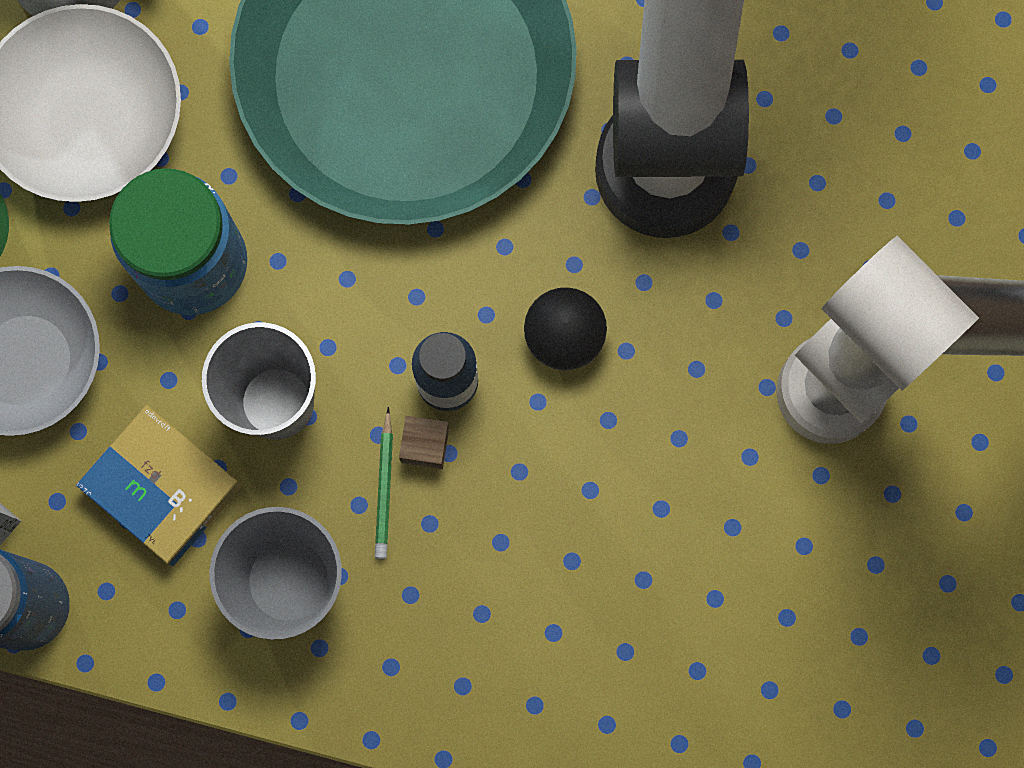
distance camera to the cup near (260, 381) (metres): 1.41
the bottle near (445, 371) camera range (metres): 1.31
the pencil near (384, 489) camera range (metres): 1.39
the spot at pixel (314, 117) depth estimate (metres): 1.44
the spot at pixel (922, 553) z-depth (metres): 1.39
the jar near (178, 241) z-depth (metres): 1.30
